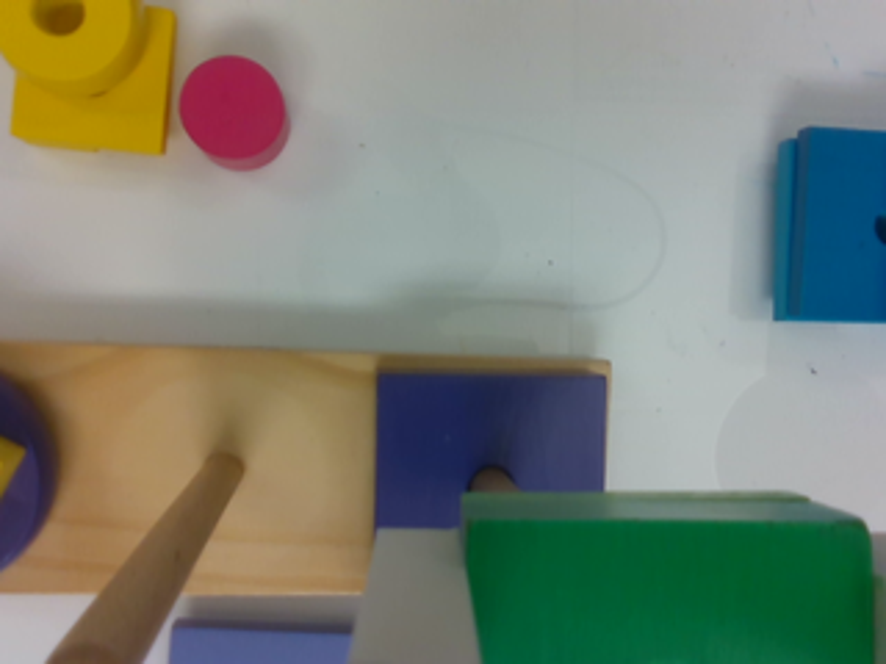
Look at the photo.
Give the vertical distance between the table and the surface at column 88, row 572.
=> 2 cm
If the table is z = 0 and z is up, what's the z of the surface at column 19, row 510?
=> 4 cm
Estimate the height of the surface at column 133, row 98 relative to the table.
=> 2 cm
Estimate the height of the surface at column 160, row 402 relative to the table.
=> 2 cm
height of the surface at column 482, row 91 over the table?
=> 0 cm
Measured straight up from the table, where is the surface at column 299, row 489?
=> 2 cm
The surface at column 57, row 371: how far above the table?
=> 2 cm
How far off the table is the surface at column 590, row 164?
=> 0 cm
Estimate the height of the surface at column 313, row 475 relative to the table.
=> 2 cm
